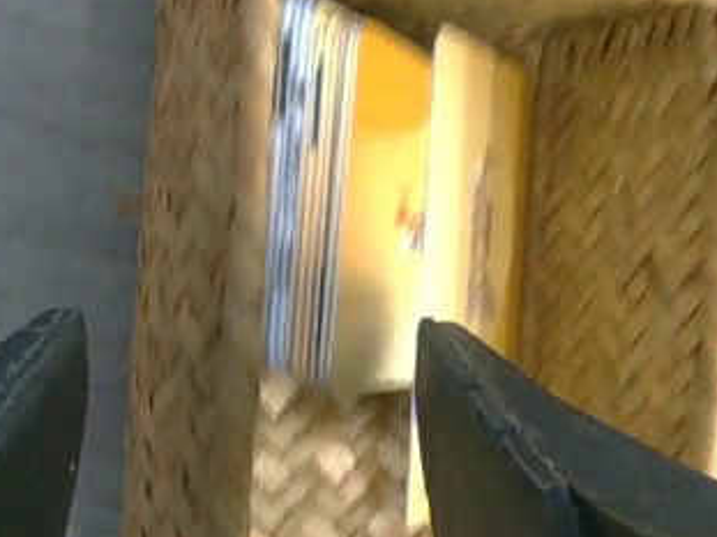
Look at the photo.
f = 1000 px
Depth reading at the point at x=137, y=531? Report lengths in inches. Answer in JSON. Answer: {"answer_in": 7.0}
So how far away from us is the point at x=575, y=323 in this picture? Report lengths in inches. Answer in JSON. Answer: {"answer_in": 8.1}
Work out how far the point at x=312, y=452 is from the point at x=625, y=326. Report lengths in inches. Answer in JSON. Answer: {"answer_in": 2.6}
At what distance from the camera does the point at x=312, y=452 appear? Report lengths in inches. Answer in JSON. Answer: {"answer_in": 8.0}
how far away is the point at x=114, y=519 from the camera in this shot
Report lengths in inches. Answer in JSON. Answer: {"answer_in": 7.4}
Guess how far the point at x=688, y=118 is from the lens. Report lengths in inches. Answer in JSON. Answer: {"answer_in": 7.2}
